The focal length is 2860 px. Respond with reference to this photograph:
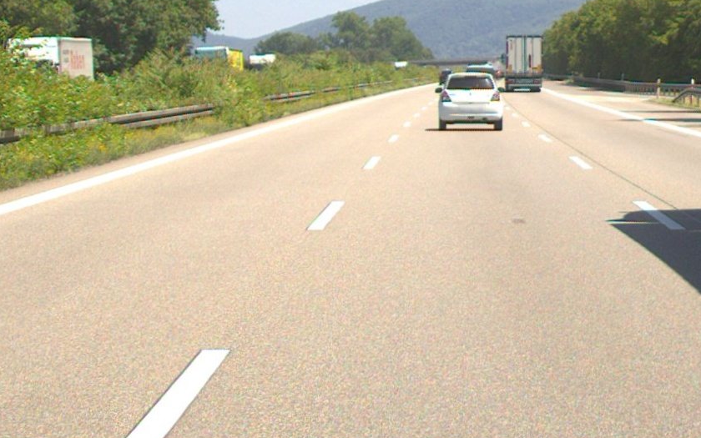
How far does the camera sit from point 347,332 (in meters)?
16.9

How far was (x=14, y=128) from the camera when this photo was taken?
39.8 m

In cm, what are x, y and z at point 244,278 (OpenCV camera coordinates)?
(-77, 43, 2093)

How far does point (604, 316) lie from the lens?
58.7ft

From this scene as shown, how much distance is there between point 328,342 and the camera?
16.2m

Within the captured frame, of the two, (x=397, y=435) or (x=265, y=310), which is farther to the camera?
(x=265, y=310)

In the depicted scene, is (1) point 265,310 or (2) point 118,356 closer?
(2) point 118,356

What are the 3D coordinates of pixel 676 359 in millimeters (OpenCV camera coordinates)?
(1716, 741, 15046)

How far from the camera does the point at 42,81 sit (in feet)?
142

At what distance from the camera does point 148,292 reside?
20.0 m

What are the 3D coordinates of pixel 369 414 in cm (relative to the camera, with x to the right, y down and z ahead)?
(9, 88, 1303)

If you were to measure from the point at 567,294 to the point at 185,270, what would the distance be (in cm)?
357

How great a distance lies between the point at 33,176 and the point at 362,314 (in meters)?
20.2

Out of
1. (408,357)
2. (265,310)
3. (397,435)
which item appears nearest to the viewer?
(397,435)

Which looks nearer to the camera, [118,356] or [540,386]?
[540,386]

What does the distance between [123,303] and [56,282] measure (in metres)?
2.04

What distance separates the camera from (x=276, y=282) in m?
20.8

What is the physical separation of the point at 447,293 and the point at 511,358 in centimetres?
438

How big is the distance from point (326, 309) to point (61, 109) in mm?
25970

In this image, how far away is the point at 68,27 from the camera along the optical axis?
50.1 metres

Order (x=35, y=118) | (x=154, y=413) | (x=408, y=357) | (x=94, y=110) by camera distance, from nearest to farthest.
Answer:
(x=154, y=413)
(x=408, y=357)
(x=35, y=118)
(x=94, y=110)

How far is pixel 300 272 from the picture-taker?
21.8 meters

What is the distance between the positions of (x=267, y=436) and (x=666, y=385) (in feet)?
8.50
